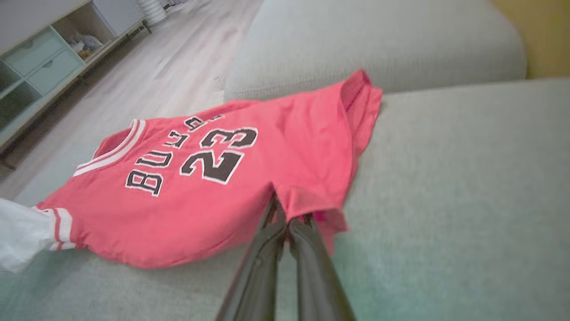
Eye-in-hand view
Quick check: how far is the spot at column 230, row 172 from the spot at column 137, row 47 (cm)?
Roughly 277.4 cm
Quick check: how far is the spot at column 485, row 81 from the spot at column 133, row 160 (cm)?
Roughly 53.5 cm
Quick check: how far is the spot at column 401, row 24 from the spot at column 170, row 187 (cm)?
Roughly 44.8 cm
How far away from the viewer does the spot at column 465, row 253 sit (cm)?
Roughly 13.2 cm
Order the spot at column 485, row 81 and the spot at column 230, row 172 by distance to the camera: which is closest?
The spot at column 230, row 172
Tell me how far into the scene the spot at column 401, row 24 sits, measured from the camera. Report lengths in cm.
Roughly 37.1 cm
